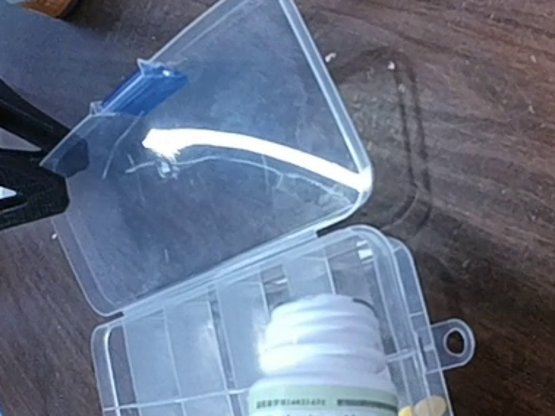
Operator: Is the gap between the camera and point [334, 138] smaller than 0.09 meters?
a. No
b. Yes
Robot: a
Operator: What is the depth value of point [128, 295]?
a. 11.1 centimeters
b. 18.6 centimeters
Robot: b
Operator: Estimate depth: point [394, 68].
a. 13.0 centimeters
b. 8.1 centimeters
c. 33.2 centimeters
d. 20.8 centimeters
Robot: a
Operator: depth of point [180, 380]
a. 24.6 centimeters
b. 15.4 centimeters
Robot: b
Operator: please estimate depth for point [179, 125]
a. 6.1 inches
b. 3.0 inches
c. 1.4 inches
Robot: a
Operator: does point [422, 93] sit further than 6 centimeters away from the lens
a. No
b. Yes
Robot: b
